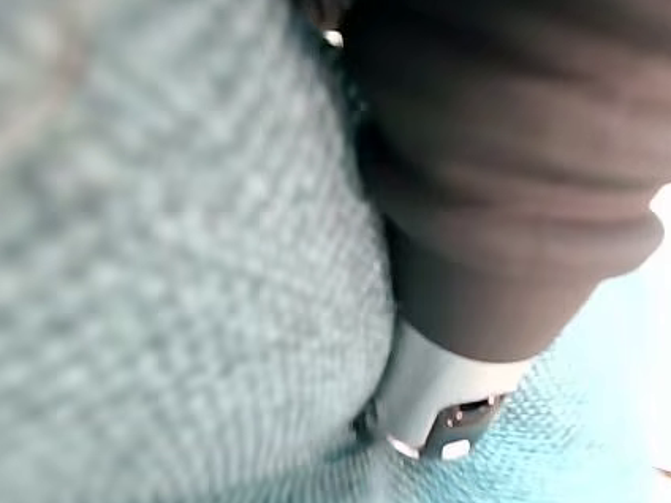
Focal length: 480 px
**Could you estimate how far the spot at pixel column 219, row 502 is from the camera?**
Roughly 62 mm

**Estimate the extra distance from the camera to the spot at pixel column 630, row 472 compared with the spot at pixel column 344, row 127.**
Roughly 54 mm

**the spot at pixel column 508, row 431 further from lens than the spot at pixel column 388, row 108
Answer yes or no.**
Yes

